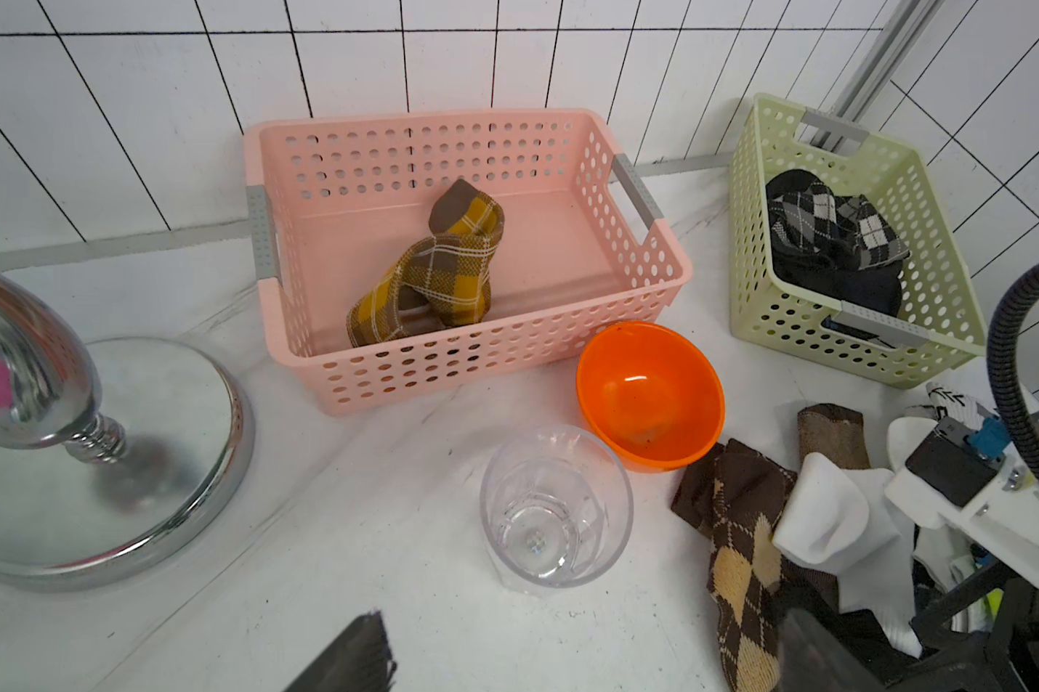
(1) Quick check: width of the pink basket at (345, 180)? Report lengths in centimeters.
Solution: 29 centimeters
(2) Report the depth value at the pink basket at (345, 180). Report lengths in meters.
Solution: 0.42 meters
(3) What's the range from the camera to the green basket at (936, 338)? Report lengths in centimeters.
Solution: 40 centimeters
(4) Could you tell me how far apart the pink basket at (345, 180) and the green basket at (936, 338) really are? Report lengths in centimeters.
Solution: 51 centimeters
